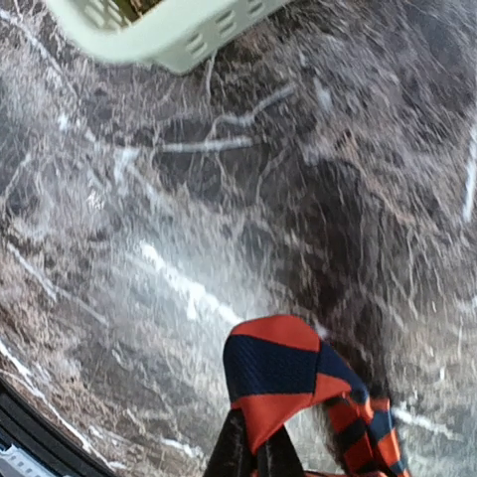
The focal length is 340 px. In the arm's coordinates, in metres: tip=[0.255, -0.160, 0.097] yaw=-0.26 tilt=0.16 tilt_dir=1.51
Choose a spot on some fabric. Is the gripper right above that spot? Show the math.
Fabric: at (284, 372)
Where the gripper would land: (257, 299)
Gap right in the picture ≈ 0.008 m
Gap up in the picture ≈ 0.016 m, after correcting for the viewing angle (in raw pixels, the point is below the landing spot)
Picture right, in the arm's axes = (cos(yaw), sin(yaw)) = (cos(-0.26), sin(-0.26)) = (0.966, -0.257)
Picture up, in the arm's axes = (-sin(yaw), cos(yaw)) = (0.257, 0.966)
Move = gap right × picture right + gap up × picture up = 0.008 × (0.966, -0.257) + 0.016 × (0.257, 0.966) = (0.012, 0.013) m
New position = tip + move = (0.255, -0.160) + (0.012, 0.013) = (0.267, -0.147) m
Length of the move = √(0.012² + 0.013²) = 0.018 m
Lined up (within 0.02 m)? 0.018 < 0.02, so yes
